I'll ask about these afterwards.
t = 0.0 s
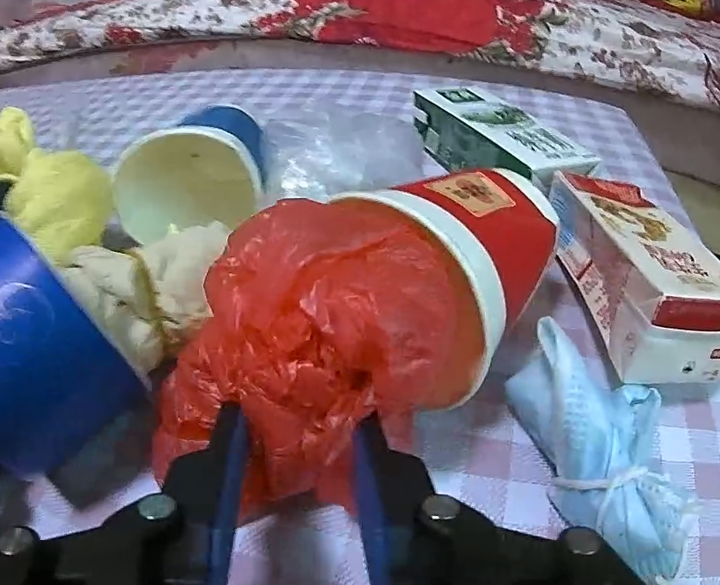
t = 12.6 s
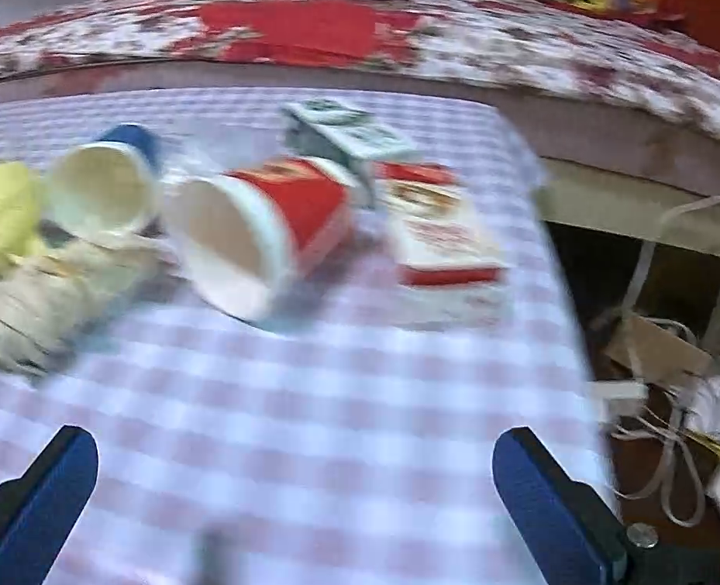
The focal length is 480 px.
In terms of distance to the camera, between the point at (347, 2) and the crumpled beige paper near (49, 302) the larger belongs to the point at (347, 2).
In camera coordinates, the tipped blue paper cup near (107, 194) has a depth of 26.6 cm.
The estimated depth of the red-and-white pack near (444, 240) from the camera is 22.3 cm.
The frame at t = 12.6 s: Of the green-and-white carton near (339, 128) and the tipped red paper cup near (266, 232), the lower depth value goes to the tipped red paper cup.
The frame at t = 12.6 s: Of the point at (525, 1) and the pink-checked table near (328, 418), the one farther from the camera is the point at (525, 1).
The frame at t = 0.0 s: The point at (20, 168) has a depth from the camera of 17.0 cm.
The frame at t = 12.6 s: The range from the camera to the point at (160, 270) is 25.5 cm.
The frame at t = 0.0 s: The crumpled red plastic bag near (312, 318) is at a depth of 10.9 cm.
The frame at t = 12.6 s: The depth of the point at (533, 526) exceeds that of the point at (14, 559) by 3.3 cm.
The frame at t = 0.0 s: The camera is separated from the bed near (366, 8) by 46.4 cm.
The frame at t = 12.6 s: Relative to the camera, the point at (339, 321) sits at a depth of 22.9 cm.
